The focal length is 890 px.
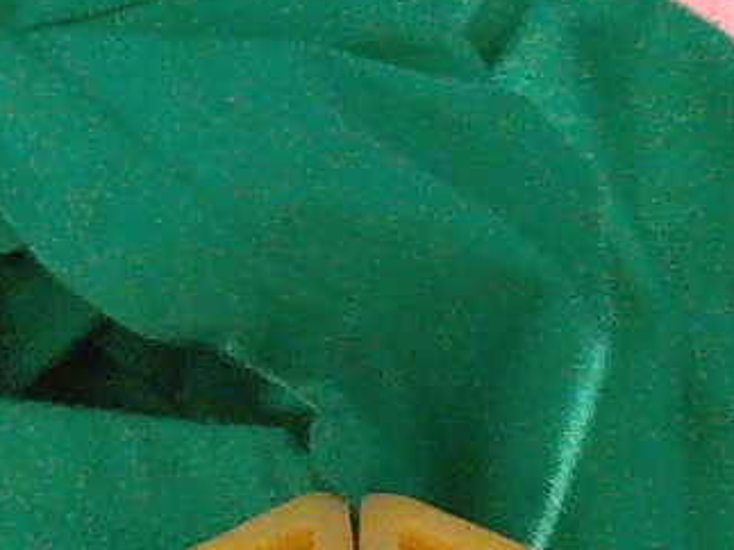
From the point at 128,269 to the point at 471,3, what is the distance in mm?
85

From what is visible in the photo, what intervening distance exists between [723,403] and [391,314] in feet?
0.284

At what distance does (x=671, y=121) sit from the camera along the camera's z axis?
19.3cm

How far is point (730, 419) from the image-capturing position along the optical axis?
7.29 inches

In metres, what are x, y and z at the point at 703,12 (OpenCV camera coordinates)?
(0.084, -0.066, 0.220)

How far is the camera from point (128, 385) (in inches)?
6.91

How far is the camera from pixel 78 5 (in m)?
0.177

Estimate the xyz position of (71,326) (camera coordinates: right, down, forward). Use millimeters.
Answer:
(-56, 10, 170)

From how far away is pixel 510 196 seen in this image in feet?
0.487

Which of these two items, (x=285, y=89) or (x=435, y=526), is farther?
(x=285, y=89)

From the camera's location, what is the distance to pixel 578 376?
130 millimetres

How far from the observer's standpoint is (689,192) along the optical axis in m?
0.192

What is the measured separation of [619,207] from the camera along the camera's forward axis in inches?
7.24

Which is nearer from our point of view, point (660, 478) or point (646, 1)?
point (660, 478)

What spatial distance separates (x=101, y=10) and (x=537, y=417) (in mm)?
118

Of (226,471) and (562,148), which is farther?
(562,148)

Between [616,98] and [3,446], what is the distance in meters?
0.138

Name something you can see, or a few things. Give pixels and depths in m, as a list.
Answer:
- t-shirt (298, 157): 0.143 m
